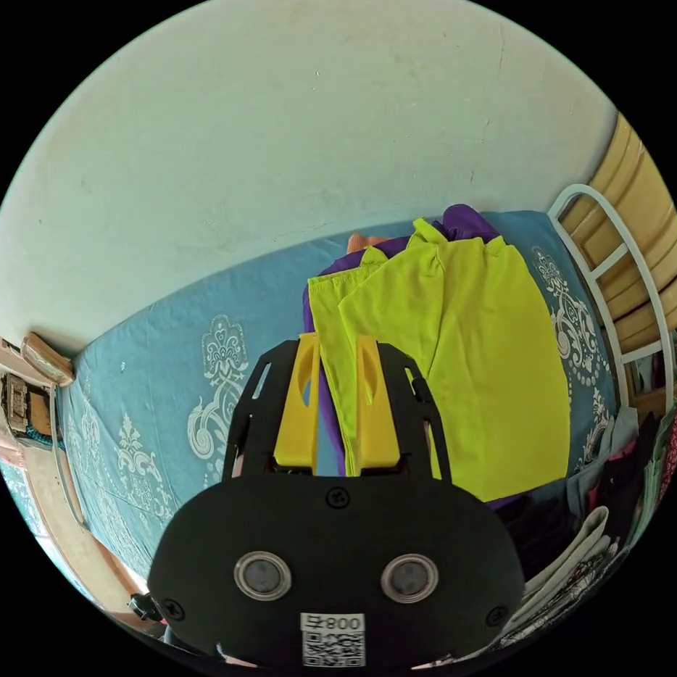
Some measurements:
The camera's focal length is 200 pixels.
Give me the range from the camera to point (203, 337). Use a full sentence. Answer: Point (203, 337) sits 358 millimeters from the camera.
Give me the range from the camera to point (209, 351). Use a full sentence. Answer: Point (209, 351) sits 346 millimeters from the camera.
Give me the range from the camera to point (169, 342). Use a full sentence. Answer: Point (169, 342) sits 369 millimeters from the camera.
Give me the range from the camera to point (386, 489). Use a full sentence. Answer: Point (386, 489) sits 45 millimeters from the camera.
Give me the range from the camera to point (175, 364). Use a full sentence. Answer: Point (175, 364) sits 350 millimeters from the camera.
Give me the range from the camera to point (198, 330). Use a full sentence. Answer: Point (198, 330) sits 365 millimeters from the camera.
